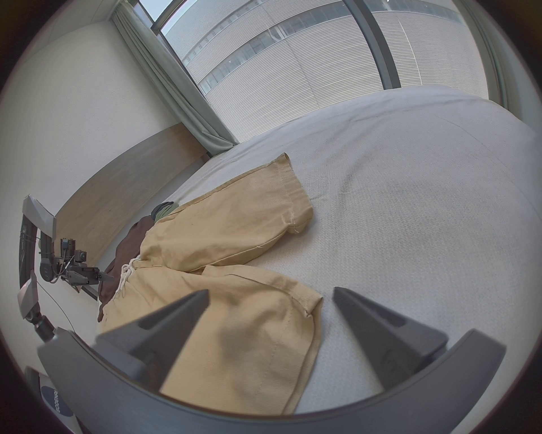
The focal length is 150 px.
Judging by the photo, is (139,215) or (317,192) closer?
(317,192)

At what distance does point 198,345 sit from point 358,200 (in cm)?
19.3

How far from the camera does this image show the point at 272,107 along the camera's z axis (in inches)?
37.88

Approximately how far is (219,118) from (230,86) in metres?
0.277

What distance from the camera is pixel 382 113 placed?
272mm

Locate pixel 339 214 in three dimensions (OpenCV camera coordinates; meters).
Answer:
(0.063, -0.003, 0.128)

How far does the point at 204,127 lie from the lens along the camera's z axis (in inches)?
41.65

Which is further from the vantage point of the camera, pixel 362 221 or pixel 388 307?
pixel 362 221

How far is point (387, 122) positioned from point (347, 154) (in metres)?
0.165

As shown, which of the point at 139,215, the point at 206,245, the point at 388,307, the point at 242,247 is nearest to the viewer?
the point at 388,307

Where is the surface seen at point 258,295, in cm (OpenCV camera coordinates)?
(-0.9, 5.8, 10.4)

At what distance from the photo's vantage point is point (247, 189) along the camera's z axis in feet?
0.828

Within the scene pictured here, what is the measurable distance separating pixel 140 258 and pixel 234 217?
0.926ft

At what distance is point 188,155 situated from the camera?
112.6cm

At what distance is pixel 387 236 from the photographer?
89 mm

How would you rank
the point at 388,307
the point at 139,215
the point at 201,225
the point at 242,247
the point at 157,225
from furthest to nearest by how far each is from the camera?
the point at 139,215 > the point at 157,225 > the point at 201,225 > the point at 242,247 > the point at 388,307

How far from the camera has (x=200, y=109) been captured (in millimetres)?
968

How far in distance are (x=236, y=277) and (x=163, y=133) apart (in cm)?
140.2

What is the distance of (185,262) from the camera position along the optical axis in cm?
16.5

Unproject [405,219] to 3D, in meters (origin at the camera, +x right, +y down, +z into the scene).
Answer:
(0.104, 0.001, 0.088)

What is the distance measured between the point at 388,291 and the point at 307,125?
57.6cm

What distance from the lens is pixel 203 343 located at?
9.0cm
